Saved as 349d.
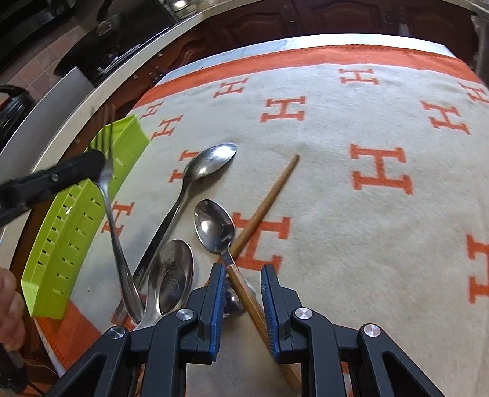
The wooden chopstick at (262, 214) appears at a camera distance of 16.0 cm.
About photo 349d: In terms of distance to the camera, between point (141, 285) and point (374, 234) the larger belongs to point (141, 285).
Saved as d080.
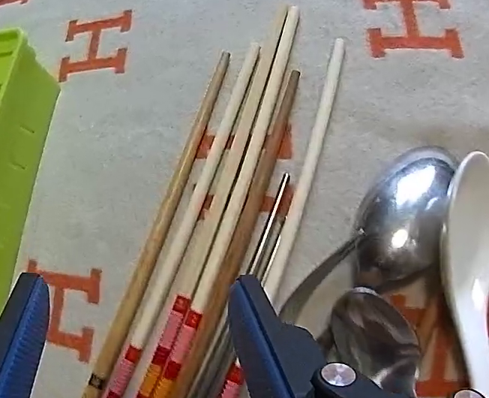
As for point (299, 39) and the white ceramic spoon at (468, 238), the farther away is point (299, 39).
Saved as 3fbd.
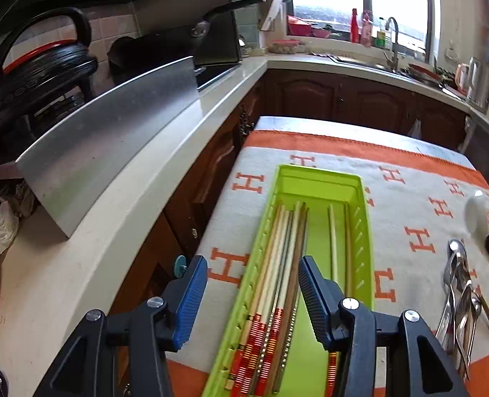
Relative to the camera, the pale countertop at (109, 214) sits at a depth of 17.0 cm.
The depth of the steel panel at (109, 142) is 19.5 cm.
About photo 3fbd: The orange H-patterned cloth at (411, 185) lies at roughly 31.1 cm from the camera.
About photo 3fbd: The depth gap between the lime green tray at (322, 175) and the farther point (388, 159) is 9.1 cm.
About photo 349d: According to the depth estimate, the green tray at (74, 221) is 20.7 cm from the camera.
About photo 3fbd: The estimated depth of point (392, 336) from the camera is 5.5 cm.
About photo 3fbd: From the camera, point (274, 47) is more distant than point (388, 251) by 76.6 cm.
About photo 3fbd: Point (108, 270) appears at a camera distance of 14.3 cm.
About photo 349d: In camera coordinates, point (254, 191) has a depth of 17.5 cm.
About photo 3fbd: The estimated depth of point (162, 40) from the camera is 42.4 cm.
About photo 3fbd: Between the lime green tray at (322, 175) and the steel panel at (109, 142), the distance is 26.4 cm.
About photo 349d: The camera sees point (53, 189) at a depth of 10.2 cm.
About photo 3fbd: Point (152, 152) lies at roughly 24.3 cm from the camera.
